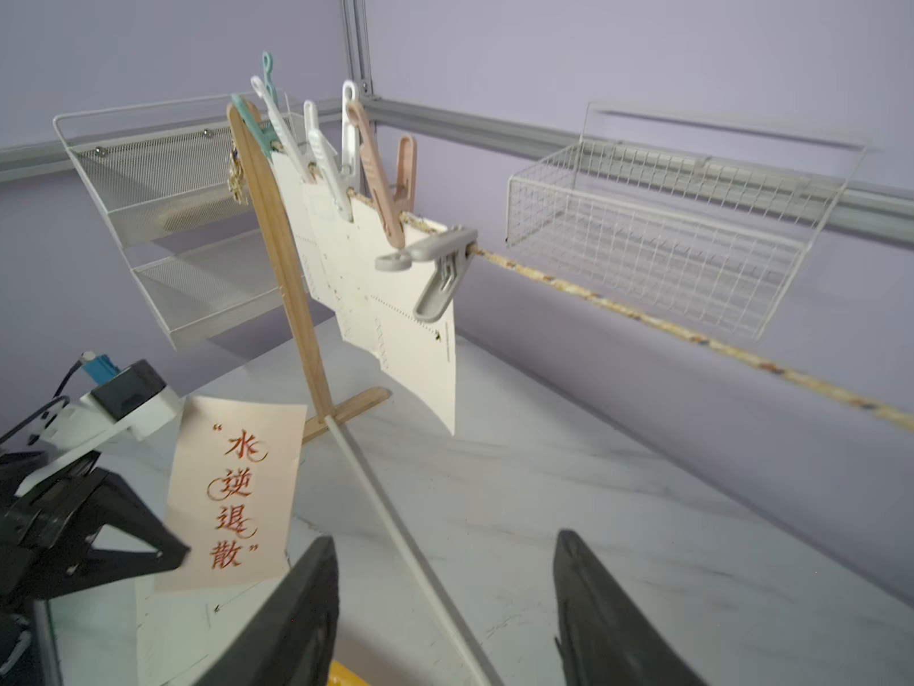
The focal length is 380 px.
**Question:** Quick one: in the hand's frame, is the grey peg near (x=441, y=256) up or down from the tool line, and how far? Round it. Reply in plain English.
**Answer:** Move 4 cm up.

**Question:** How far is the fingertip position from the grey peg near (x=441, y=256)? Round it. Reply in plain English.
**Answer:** roughly 11 cm

